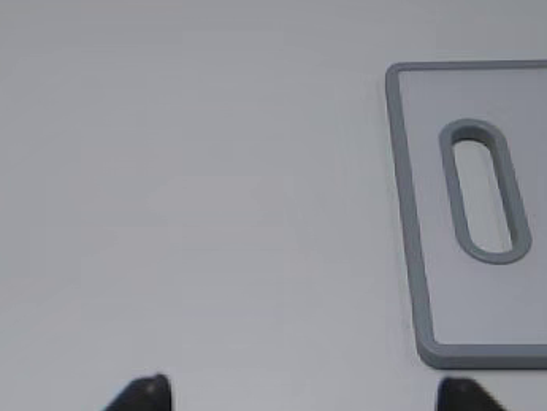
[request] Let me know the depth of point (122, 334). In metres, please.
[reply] Roughly 0.397 metres
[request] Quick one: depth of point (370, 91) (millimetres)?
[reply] Roughly 513 millimetres
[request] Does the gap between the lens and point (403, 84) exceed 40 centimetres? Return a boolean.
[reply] True
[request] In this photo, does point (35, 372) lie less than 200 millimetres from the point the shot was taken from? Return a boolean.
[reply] False
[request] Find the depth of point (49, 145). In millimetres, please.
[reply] Roughly 491 millimetres
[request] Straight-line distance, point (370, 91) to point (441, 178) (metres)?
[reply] Roughly 0.092 metres
